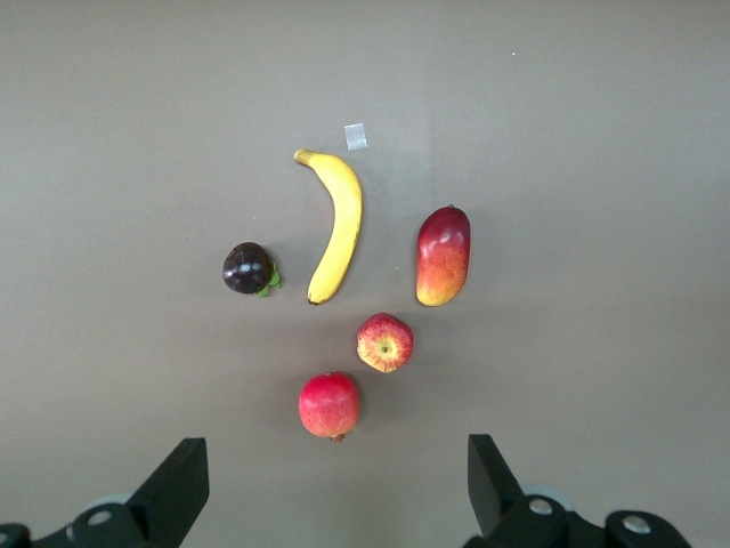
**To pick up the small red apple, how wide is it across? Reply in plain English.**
Probably around 2.6 inches.

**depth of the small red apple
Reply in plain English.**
I'd estimate 20.6 inches.

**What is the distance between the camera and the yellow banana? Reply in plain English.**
That's 21.0 inches.

